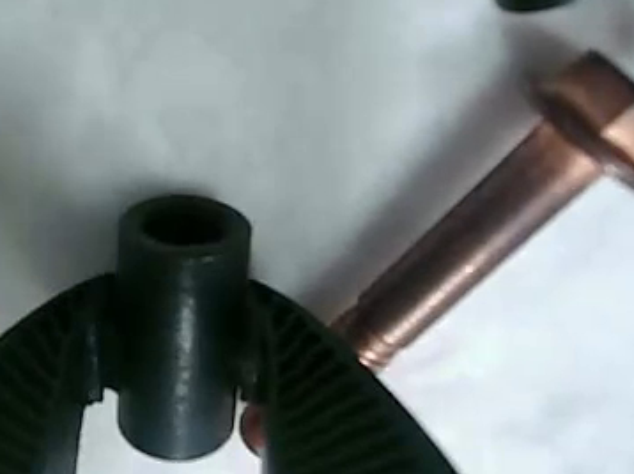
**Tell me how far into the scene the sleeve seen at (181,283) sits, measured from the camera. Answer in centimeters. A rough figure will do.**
12 centimeters.

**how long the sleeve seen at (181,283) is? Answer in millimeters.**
45 millimeters.

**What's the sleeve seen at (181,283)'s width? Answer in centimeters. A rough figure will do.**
2 centimeters.

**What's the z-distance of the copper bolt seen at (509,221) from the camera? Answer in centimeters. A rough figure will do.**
13 centimeters.

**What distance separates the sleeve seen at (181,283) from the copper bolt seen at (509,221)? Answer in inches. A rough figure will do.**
2 inches.

